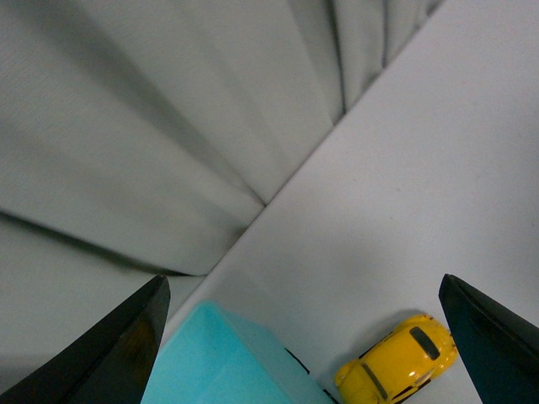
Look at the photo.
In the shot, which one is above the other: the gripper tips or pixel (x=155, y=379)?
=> The gripper tips.
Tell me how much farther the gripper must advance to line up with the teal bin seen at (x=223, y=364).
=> 5.6 in.
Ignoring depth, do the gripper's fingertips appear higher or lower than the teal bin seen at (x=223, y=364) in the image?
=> Higher.
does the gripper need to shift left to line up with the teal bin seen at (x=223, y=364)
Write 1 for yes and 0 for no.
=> 1
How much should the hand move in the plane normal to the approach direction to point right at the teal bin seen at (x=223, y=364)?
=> 2.2 in to the left and 9.7 in down.
